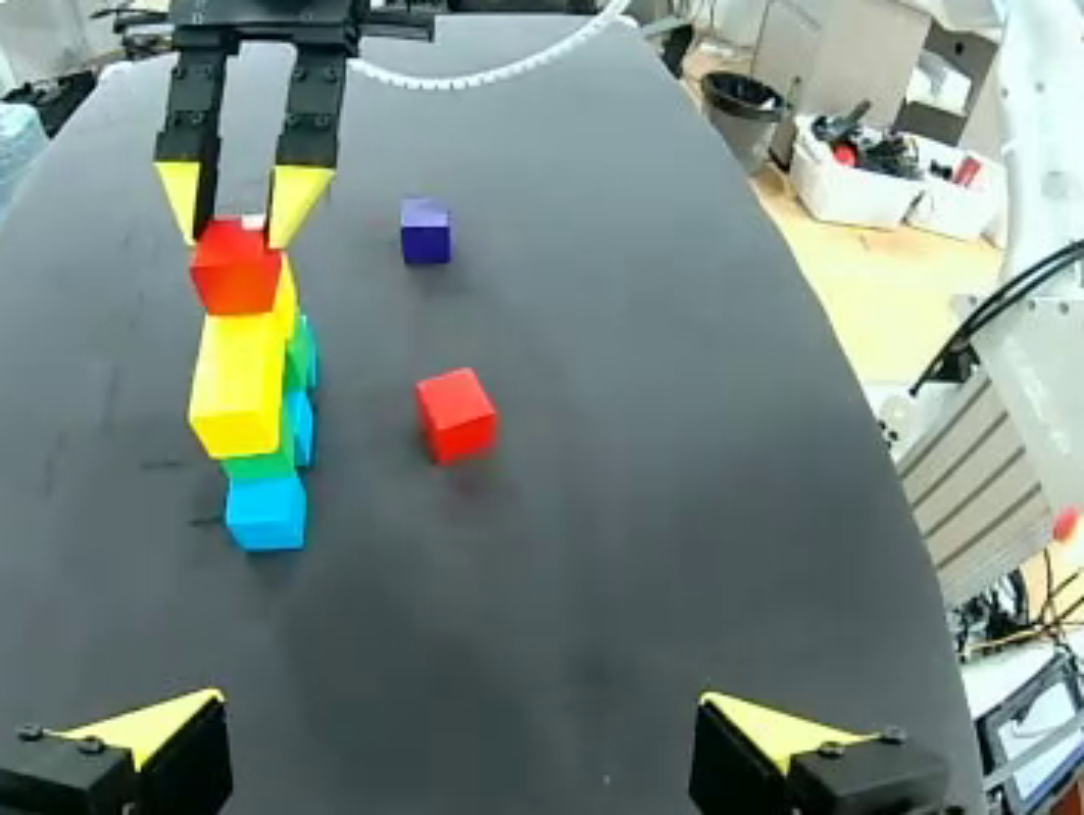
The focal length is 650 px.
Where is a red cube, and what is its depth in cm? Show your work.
Position in the image: (460, 421)
Opposite edges: (443, 373), (470, 455)
Span in pixels = √((470 − 443)² + (455 − 373)²) = 86 px
True span ≈ 4.2 cm
Depth = focal length × true span / span in pixels = 650 × 4.2 / 86 = 31.7 cm
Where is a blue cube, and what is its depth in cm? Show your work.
Position in the image: (261, 507)
Opposite edges: (225, 519), (304, 511)
Span in pixels = √((304 − 225)² + (519 − 511)²) = 79 px
True span ≈ 3.7 cm
Depth = focal length × true span / span in pixels = 650 × 3.7 / 79 = 30.4 cm
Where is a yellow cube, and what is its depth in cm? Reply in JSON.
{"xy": [240, 347], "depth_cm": 25.0}
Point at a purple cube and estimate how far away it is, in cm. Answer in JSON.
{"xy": [424, 216], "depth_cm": 38.5}
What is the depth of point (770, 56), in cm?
161.8
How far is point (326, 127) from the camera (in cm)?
22.1
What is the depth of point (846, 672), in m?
0.26
